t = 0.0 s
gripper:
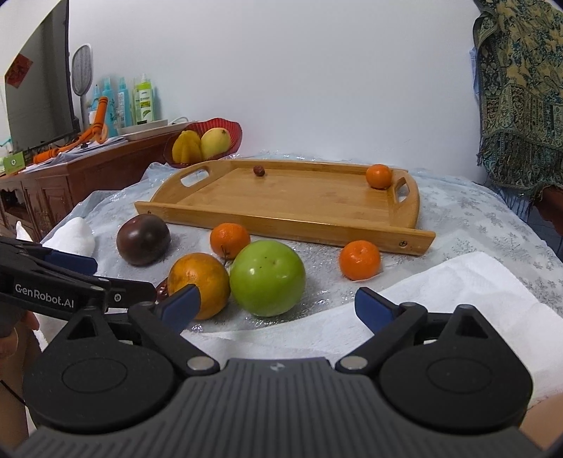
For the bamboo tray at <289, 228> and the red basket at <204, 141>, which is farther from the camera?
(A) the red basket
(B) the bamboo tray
(A) the red basket
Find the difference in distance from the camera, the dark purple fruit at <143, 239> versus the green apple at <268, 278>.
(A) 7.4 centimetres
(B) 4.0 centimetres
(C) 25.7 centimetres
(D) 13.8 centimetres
(A) 7.4 centimetres
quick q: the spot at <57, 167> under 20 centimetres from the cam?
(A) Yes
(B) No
(B) No
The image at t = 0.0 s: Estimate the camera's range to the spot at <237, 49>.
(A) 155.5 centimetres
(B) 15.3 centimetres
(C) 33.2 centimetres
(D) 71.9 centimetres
(D) 71.9 centimetres
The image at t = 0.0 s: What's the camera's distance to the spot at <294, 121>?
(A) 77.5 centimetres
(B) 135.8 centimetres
(A) 77.5 centimetres
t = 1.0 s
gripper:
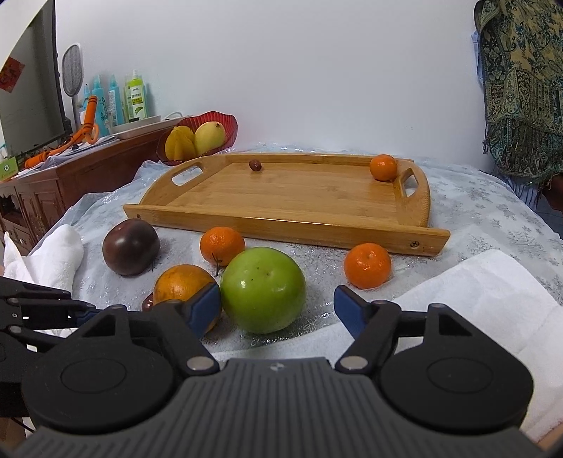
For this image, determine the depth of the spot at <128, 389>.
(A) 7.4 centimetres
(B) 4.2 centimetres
(B) 4.2 centimetres
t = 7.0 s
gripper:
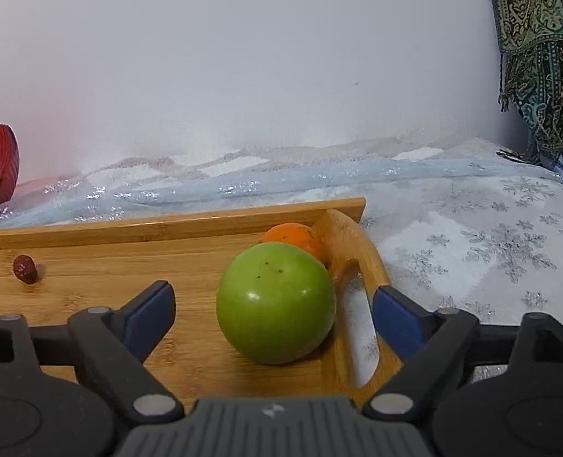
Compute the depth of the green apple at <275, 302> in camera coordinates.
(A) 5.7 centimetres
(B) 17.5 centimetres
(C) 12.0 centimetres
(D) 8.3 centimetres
(B) 17.5 centimetres
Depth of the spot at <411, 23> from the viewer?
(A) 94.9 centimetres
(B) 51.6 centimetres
(B) 51.6 centimetres
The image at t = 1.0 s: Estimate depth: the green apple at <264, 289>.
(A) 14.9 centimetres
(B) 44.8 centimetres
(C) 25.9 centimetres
(A) 14.9 centimetres
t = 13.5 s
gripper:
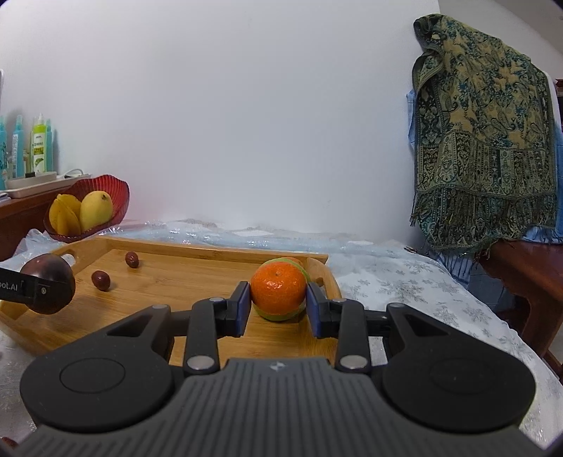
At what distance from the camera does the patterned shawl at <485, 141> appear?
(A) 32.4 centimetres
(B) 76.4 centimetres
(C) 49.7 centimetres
(C) 49.7 centimetres
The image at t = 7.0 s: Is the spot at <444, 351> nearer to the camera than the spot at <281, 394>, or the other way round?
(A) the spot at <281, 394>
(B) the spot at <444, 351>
(B) the spot at <444, 351>
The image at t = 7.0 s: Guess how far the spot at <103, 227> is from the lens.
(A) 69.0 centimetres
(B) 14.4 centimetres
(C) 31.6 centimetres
(C) 31.6 centimetres
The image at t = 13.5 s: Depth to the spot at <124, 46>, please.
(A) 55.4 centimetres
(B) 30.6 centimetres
(A) 55.4 centimetres
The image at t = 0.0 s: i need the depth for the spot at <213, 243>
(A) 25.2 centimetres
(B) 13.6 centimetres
(A) 25.2 centimetres
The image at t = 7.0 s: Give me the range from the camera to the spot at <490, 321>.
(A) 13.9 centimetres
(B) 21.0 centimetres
(B) 21.0 centimetres
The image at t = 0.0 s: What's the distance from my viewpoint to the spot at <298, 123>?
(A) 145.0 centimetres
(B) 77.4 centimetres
(B) 77.4 centimetres
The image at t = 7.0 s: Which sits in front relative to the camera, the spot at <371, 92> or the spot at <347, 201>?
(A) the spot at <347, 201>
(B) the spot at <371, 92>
(A) the spot at <347, 201>
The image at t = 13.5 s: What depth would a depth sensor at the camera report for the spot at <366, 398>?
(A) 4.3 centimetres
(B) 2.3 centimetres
(A) 4.3 centimetres
